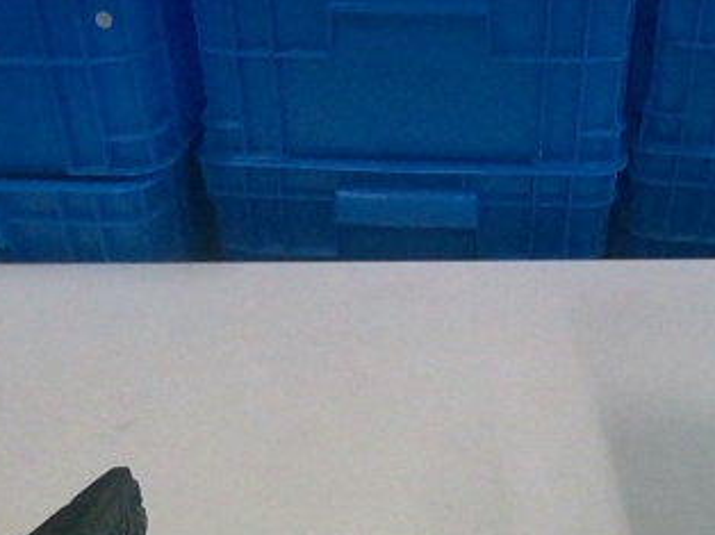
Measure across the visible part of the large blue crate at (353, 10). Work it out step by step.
Real size: about 28.4 cm
Endpoints: (196, 10), (631, 10)
Size in pixels = 631 - 196 = 435 px
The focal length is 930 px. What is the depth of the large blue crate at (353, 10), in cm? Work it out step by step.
Depth = focal length * real size / size in pixels = 930 * 28.4 / 435 = 60.7 cm
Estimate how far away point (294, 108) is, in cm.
63.6
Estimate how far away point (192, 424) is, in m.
0.487
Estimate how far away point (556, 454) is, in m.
0.467
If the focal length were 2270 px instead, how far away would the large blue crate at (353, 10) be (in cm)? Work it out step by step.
Depth = focal length * real size / size in pixels = 2270 * 28.4 / 435 = 148.2 cm
